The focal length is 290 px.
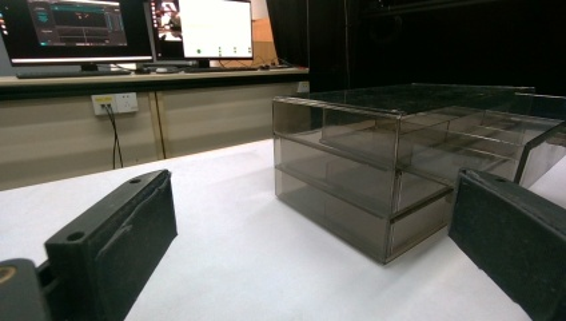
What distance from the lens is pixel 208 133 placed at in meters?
1.217

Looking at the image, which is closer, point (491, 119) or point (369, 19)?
point (491, 119)

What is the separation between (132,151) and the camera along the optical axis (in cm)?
107.0

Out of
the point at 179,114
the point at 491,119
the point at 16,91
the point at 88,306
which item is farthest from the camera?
the point at 179,114

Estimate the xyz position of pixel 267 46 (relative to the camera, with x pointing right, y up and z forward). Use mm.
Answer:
(-82, 606, 1531)

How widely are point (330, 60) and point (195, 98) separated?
0.623 m

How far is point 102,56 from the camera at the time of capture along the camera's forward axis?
1.045m

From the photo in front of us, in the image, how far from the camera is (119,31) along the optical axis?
1049 mm

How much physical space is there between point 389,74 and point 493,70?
366 mm

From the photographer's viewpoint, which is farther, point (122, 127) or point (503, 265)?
point (122, 127)

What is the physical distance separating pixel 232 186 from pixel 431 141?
21.5 cm

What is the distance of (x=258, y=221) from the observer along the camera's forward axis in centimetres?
26.7

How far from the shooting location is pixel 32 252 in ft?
0.761

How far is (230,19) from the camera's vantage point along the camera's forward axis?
4.154 ft

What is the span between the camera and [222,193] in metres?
0.323

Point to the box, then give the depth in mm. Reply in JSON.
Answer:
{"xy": [373, 181], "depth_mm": 203}

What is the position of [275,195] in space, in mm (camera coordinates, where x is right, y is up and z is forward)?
(-8, -38, 314)

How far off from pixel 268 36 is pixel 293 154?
144.5 centimetres
